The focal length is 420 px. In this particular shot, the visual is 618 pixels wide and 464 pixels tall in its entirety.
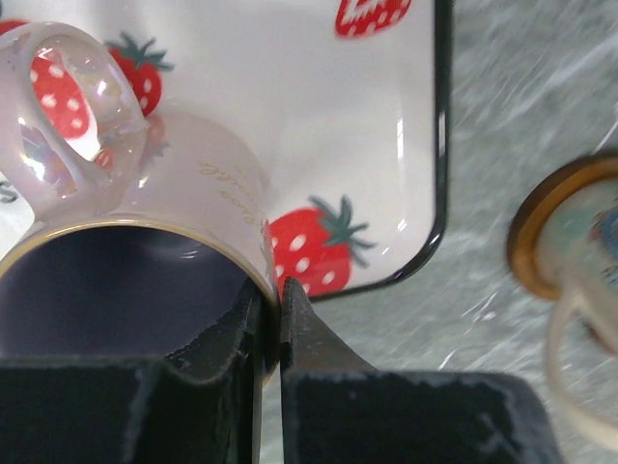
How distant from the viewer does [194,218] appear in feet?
0.402

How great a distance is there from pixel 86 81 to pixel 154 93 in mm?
30

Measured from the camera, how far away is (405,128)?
0.730ft

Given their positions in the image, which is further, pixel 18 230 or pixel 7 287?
pixel 18 230

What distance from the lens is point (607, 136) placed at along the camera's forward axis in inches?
10.02

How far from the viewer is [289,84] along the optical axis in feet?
0.669

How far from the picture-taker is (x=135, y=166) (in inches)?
5.91

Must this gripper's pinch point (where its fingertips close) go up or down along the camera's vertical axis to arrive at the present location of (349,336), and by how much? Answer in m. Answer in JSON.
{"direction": "down", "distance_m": 0.057}

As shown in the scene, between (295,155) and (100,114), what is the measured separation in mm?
97

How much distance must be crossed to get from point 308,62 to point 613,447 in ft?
0.721

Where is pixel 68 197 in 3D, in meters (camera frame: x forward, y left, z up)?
(0.124, 0.073, 0.010)

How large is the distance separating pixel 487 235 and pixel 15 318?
258 mm

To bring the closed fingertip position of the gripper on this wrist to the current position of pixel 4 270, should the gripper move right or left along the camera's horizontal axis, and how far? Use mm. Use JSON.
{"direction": "left", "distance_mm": 73}

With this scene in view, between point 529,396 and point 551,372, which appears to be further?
point 551,372

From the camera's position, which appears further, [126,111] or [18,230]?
[18,230]

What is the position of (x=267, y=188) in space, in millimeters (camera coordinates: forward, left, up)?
(229, 23, 24)

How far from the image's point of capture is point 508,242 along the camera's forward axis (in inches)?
10.96

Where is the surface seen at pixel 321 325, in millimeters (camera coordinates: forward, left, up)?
(98, -3, -22)

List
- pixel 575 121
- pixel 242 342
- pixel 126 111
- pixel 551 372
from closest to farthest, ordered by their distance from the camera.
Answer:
pixel 242 342 < pixel 126 111 < pixel 551 372 < pixel 575 121

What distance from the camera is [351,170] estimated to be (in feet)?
0.760

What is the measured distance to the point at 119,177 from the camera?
5.51 inches

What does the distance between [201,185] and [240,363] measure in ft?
0.289

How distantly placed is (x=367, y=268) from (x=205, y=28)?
0.522 feet

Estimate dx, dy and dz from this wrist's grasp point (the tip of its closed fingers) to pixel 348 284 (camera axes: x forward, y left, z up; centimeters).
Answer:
(10.9, -3.5, -1.4)

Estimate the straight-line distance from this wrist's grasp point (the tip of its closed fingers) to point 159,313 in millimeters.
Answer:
67

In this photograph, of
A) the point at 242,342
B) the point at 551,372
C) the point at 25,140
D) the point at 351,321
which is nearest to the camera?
the point at 242,342

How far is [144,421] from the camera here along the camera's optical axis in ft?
0.118
